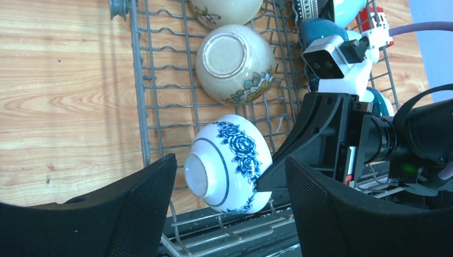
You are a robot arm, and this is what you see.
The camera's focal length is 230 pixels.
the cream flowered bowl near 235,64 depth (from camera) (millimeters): 284
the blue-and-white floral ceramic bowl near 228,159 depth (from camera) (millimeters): 225
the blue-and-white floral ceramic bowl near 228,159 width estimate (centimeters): 9.0
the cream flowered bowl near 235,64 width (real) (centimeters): 10.4
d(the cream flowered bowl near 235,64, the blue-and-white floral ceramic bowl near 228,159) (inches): 4.9
